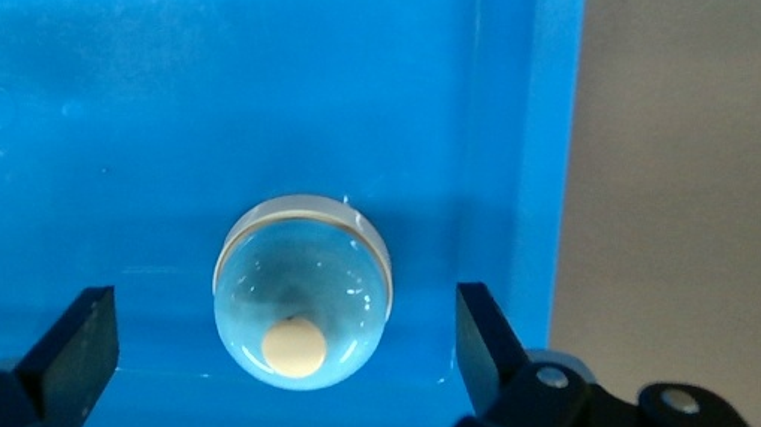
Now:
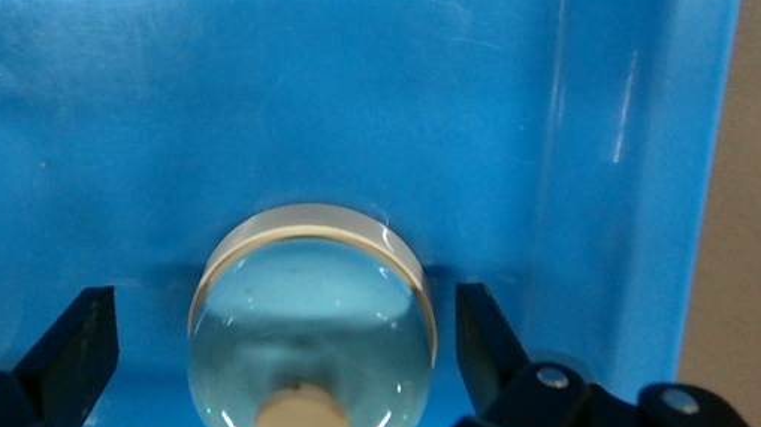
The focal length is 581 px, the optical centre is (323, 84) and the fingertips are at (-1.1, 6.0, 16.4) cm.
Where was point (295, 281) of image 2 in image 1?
[289, 250]
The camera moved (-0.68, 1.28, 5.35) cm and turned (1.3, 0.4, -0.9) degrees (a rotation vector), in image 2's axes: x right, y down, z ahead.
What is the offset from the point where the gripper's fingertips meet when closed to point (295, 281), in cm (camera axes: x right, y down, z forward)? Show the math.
In image 1: (289, 250)
Lens distortion: small
With the camera's turn undone = (289, 250) rotated by (-1.3, -0.4, 0.9) degrees = (282, 264)
Shift in y = 264 - 281 = -17 px
Pixels from centre = 264 - 84 = 180 px
Depth = (focal length × move down - pixels from centre × move ahead) / shift = (581 × 1.28 - 180 × 5.35) / (-17) = (743.68 - 963) / (-17) = -219.32 / (-17) = 12.9 cm
Right of the camera = (x - centre x) × depth / focal length = (295 - 323) × 12.9 / 581 = -0.6 cm
Down from the camera = (y - centre y) × depth / focal length = (281 - 84) × 12.9 / 581 = 4.4 cm
From the fingertips = (right, down, depth) - fingertips = (-0.6, 4.4, 12.9) - (-1.1, 6.0, 16.4) = (0.5, -1.6, -3.5) cm
Between the fingers? no
